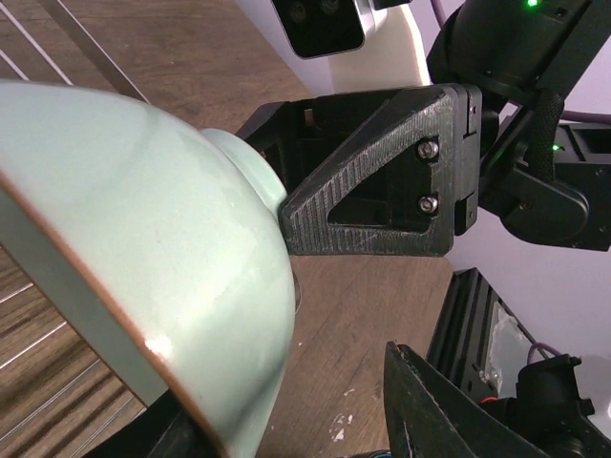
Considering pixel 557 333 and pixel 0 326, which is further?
pixel 557 333

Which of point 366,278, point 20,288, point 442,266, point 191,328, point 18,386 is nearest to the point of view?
point 191,328

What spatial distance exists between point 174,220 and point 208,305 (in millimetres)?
16

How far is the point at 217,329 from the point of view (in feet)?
0.215

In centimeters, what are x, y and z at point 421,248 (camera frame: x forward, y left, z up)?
(14.3, -4.3, -0.6)

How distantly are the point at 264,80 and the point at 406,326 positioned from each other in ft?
1.279

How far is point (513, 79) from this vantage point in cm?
18.9

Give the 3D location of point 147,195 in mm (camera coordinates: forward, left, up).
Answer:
(63, 27, 6)

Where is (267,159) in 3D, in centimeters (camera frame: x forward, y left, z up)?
(18.3, 2.0, 3.5)

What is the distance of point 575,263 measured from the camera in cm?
60.1

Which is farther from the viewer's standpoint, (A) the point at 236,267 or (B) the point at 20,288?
(B) the point at 20,288

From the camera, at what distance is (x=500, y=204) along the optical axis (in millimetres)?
215

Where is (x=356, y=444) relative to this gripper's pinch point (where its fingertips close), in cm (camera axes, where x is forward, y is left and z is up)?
(24.2, -4.2, -15.8)

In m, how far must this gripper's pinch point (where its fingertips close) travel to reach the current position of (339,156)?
0.066

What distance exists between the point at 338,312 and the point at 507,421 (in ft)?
0.675

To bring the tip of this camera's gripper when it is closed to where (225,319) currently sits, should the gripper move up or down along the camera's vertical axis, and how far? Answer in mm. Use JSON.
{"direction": "up", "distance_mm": 19}

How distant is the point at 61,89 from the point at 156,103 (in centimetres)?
35.6

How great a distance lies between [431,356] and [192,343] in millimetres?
476

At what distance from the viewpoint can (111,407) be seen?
0.771 feet

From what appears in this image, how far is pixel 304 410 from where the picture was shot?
321mm

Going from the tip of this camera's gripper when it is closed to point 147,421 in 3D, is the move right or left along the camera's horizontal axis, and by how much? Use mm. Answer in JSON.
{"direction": "left", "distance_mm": 26}

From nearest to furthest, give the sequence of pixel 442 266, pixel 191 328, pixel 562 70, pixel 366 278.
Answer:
1. pixel 191 328
2. pixel 562 70
3. pixel 366 278
4. pixel 442 266

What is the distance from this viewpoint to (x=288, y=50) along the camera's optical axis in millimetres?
645

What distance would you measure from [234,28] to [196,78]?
0.164 meters

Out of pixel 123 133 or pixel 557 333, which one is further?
pixel 557 333

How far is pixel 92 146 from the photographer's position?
6.1cm

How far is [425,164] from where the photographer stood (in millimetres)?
138
